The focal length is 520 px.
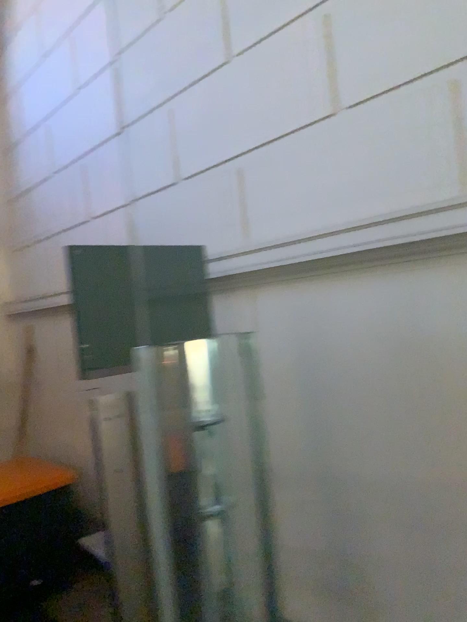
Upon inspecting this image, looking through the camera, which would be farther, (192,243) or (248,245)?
(192,243)

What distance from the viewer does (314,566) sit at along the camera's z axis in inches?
76.5

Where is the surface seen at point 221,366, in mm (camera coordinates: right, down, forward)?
(-46, 262, 2164)

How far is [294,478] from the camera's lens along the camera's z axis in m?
1.96

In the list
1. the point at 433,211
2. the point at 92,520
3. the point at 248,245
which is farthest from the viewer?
the point at 92,520

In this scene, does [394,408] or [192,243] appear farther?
[192,243]

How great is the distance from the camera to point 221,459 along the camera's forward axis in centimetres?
218

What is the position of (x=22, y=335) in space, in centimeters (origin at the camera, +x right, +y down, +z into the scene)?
(-153, 23, 377)

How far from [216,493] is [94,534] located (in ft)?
1.74

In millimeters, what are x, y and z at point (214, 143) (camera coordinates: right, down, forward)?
(-80, -700, 2254)

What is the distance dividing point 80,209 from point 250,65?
4.81 feet

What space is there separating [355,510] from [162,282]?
105 centimetres

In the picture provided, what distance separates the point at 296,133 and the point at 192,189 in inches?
24.1

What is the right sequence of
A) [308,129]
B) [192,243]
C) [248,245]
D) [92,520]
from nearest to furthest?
1. [308,129]
2. [248,245]
3. [192,243]
4. [92,520]

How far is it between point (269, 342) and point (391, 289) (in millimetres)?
555

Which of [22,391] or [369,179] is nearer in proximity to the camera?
[369,179]

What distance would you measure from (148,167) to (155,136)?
0.16m

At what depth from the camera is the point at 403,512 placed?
5.58ft

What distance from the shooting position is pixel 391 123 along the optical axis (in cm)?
165

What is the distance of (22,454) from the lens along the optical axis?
3732 millimetres

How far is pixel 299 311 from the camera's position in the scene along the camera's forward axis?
1.96 metres

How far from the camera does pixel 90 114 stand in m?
3.04

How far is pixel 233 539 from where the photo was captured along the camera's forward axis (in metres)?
2.20
